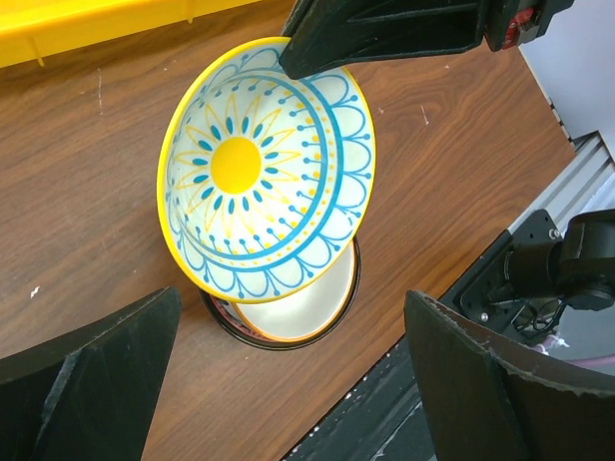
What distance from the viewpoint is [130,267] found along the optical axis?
12.05 inches

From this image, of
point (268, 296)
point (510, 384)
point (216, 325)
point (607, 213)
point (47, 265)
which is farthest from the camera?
point (607, 213)

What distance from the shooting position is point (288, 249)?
0.223 meters

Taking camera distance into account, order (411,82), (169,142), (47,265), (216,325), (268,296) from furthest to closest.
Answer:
(411,82), (216,325), (47,265), (268,296), (169,142)

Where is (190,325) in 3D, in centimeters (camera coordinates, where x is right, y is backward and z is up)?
(-9.6, -31.8, -7.8)

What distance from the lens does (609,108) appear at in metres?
0.562

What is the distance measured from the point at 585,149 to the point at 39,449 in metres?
0.715

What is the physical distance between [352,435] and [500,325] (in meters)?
0.216

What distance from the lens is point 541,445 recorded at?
0.204 feet

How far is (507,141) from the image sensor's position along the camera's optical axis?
51.2 centimetres

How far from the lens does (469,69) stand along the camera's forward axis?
1.648ft

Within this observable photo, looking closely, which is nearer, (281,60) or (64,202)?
(281,60)

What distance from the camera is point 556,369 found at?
76mm

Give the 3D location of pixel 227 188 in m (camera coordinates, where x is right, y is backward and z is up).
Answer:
(-0.044, -0.215, 0.023)

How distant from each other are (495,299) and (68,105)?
0.459 metres

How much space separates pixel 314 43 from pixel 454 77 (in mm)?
399

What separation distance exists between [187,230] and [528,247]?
401 millimetres

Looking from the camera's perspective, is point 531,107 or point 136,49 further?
point 531,107

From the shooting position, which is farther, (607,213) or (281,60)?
(607,213)

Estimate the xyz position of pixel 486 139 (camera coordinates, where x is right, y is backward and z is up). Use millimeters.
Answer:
(230, -496, 117)

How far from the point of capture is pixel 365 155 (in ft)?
0.701

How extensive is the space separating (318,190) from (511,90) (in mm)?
441

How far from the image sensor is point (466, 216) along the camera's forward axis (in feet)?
1.513
